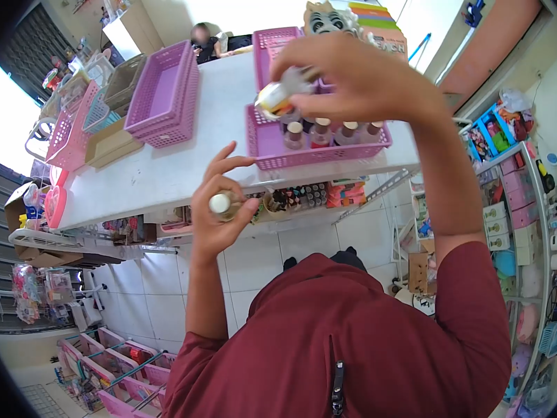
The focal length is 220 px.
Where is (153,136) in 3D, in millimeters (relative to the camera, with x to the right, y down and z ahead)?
(-264, -147, 375)

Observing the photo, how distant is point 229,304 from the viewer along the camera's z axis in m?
1.357

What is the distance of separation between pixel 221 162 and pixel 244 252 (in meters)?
1.198

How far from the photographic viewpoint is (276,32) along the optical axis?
0.407 m

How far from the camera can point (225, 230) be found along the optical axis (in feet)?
0.885

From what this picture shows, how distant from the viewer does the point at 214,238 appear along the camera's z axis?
0.272m

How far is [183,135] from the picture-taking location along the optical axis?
401 mm

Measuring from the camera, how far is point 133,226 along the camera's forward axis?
0.739 metres

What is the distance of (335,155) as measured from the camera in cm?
36.1

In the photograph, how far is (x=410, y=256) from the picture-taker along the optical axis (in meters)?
0.840

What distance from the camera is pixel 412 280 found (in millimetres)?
815

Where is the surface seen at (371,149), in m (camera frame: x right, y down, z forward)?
(0.165, -0.106, 0.346)

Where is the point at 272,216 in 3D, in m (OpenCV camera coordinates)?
(-0.023, 0.027, 0.832)

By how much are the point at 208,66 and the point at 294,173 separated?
1.337 ft
